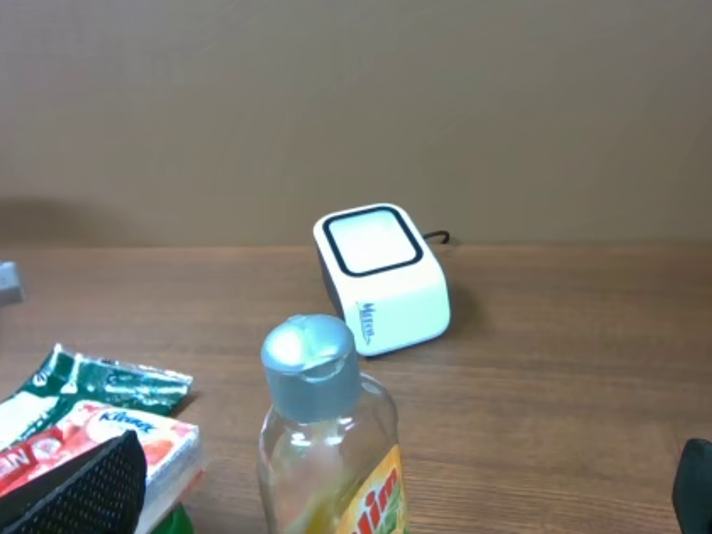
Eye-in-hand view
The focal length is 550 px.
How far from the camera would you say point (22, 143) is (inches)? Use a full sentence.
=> The camera depth at point (22, 143) is 29.0 in.
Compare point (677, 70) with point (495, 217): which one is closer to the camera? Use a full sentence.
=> Between point (677, 70) and point (495, 217), the one closer to the camera is point (677, 70).
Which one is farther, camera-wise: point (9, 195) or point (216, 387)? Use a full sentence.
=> Given point (9, 195) and point (216, 387), the farther one from the lens is point (9, 195).
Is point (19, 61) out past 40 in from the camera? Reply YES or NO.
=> NO
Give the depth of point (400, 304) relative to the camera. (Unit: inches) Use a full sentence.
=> Seen from the camera, point (400, 304) lies at a depth of 17.4 in.
